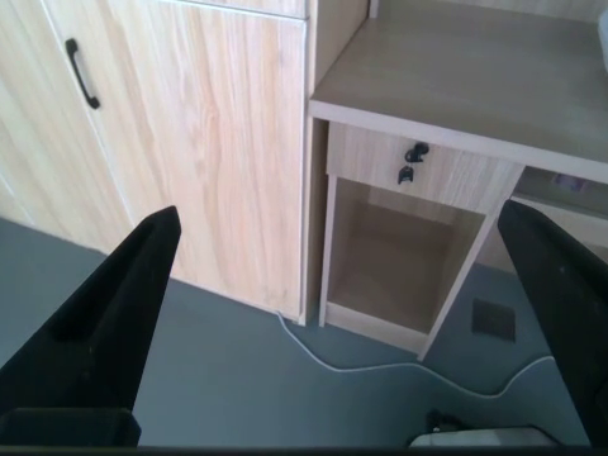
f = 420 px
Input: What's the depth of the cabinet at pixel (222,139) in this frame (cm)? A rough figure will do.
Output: 66cm
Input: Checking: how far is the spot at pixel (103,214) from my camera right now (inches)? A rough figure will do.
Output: 37in
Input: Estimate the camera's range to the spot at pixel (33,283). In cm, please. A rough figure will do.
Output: 110cm
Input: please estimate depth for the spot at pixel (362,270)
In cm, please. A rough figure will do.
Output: 101cm
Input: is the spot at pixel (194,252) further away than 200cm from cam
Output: No
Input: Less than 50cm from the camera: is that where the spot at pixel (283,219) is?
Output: No
